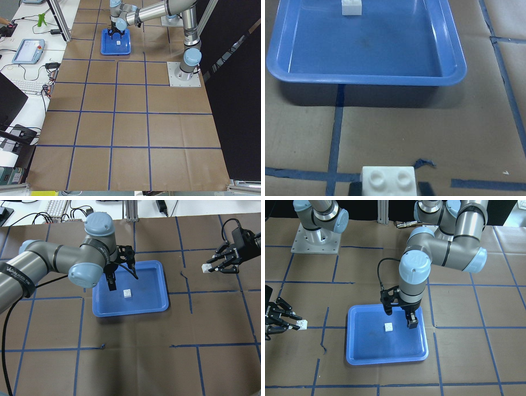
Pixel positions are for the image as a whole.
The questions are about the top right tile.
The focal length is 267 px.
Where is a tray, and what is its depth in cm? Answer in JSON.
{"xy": [369, 77], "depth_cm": 33.5}
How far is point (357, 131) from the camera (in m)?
0.330
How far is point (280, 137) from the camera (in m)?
0.318
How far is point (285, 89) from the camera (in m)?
0.355
